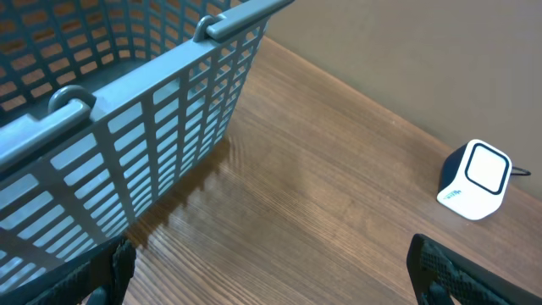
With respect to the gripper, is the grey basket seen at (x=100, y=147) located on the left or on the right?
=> Left, as far as I can tell.
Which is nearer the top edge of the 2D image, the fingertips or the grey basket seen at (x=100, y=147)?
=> The grey basket seen at (x=100, y=147) is closer to the top edge than the fingertips.
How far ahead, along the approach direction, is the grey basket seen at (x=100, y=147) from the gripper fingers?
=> Roughly 0.089 meters ahead of the tips.
